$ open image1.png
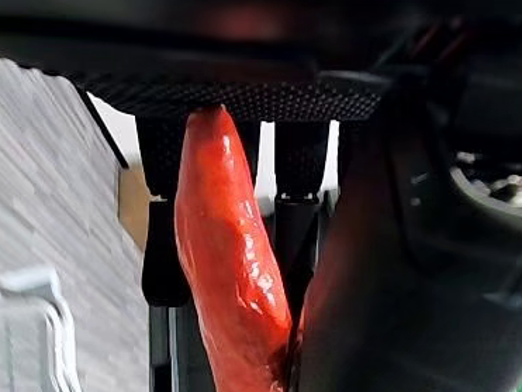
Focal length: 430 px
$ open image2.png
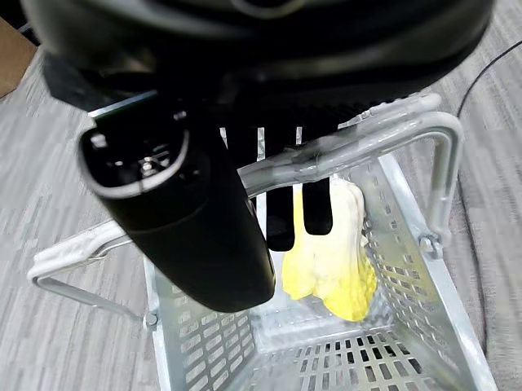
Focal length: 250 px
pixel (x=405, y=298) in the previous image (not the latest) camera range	5.6 centimetres
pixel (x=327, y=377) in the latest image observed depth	30.1 centimetres
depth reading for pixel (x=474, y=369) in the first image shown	5.8 centimetres
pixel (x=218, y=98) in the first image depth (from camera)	7.7 centimetres
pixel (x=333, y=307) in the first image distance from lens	6.7 centimetres
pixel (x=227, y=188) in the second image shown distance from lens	6.0 centimetres
